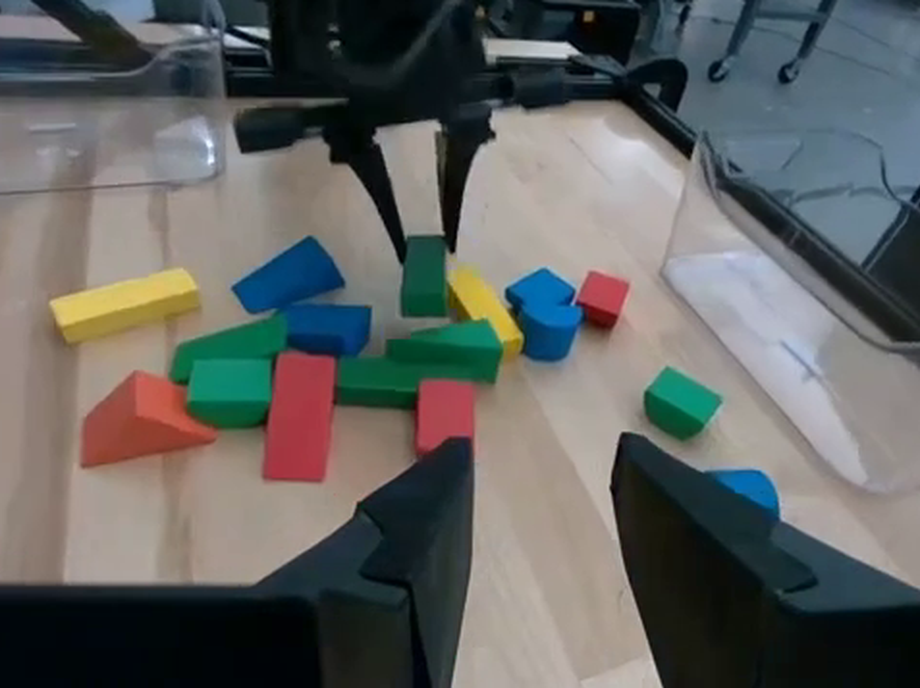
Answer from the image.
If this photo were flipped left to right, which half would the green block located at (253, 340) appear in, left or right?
right
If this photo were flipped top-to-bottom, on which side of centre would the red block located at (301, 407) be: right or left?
left
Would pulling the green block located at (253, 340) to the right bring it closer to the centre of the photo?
yes
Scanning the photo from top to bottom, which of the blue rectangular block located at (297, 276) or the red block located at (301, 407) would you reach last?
the red block
